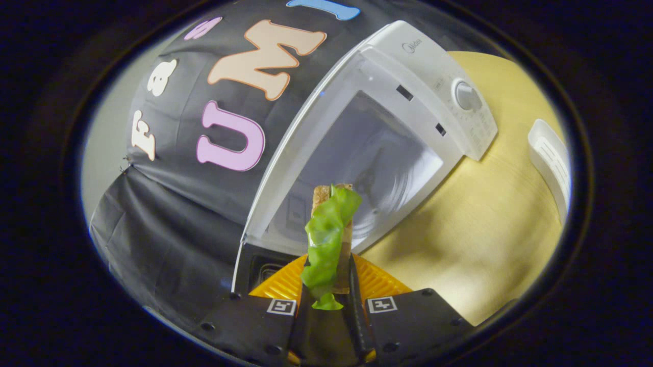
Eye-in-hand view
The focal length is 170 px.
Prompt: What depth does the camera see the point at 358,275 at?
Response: In camera coordinates, the point at 358,275 has a depth of 3.9 inches.

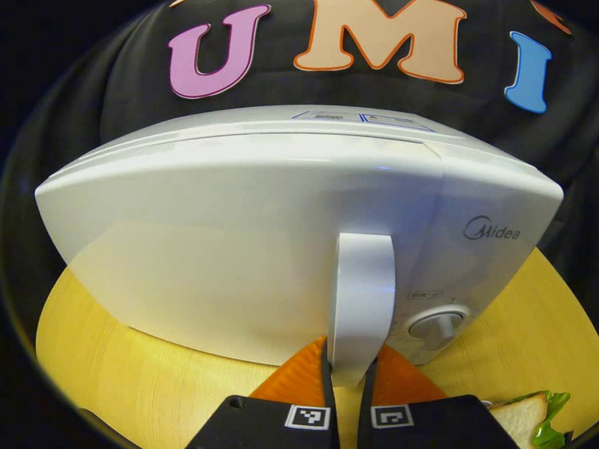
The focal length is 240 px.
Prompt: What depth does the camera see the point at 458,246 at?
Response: In camera coordinates, the point at 458,246 has a depth of 3.3 inches.

